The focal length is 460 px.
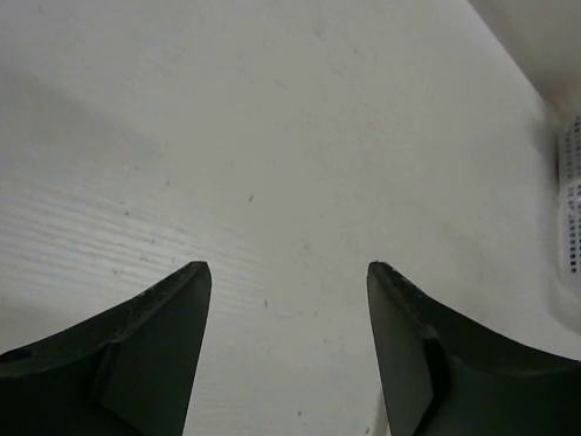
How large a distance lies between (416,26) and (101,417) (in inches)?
18.29

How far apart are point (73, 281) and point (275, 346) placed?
0.409 ft

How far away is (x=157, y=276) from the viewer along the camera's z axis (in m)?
0.23

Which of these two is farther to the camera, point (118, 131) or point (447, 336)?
point (118, 131)

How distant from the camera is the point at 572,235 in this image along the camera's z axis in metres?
0.64

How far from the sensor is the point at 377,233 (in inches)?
14.18

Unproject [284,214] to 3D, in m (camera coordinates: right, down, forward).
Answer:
(-0.004, -0.002, 0.297)

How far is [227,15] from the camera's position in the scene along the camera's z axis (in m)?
0.29

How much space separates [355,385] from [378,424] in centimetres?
4.1

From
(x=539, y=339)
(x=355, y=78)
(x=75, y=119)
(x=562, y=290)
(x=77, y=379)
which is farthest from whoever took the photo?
(x=562, y=290)

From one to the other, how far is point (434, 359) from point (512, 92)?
2.072ft

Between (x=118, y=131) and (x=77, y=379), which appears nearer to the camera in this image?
(x=77, y=379)

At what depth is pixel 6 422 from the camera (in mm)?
52

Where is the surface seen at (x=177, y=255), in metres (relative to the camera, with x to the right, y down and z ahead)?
(-0.060, 0.020, 0.242)

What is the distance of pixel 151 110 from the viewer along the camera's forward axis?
0.24 metres

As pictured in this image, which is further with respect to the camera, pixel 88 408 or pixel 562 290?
pixel 562 290

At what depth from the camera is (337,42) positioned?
0.36 meters

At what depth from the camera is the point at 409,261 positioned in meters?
0.39

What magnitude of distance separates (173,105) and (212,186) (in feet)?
0.16

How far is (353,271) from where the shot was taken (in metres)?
0.34

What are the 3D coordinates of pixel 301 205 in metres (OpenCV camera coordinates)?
(0.007, -0.009, 0.307)

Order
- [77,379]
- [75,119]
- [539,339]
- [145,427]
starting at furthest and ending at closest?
[539,339]
[75,119]
[145,427]
[77,379]

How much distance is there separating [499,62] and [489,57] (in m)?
0.03
